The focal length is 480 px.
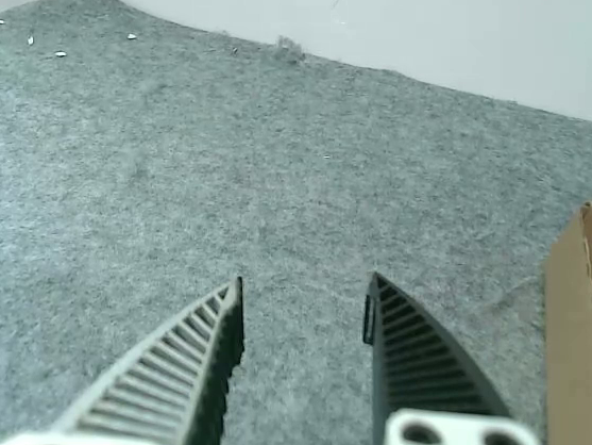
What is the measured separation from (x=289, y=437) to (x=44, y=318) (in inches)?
5.56

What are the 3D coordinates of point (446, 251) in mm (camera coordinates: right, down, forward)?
(95, 18, 303)

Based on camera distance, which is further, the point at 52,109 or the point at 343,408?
the point at 52,109

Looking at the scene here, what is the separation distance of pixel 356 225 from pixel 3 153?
253mm

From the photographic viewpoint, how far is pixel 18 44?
439mm

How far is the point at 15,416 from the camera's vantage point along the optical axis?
0.718ft

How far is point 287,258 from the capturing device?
0.29 meters

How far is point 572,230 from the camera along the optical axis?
269 mm

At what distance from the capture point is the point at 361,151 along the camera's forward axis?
36.6 centimetres

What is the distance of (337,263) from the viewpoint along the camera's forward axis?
290mm

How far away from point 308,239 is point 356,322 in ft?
0.21

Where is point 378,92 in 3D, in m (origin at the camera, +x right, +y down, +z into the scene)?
(0.074, -0.116, 0.426)

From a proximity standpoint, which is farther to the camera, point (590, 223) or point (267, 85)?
point (267, 85)

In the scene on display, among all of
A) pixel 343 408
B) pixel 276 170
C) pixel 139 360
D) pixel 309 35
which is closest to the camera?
pixel 139 360

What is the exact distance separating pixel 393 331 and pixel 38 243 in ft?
0.82

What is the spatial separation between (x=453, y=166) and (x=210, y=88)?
0.696 feet

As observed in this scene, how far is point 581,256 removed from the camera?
0.25 m

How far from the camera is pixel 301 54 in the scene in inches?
19.03

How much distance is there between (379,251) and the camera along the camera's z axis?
0.30 metres

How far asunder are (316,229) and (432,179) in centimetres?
10.2

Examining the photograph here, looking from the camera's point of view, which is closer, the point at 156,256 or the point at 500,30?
the point at 156,256

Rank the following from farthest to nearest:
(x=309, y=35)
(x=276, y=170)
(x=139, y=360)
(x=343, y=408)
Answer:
(x=309, y=35)
(x=276, y=170)
(x=343, y=408)
(x=139, y=360)

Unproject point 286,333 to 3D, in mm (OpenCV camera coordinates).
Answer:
(-5, 59, 255)
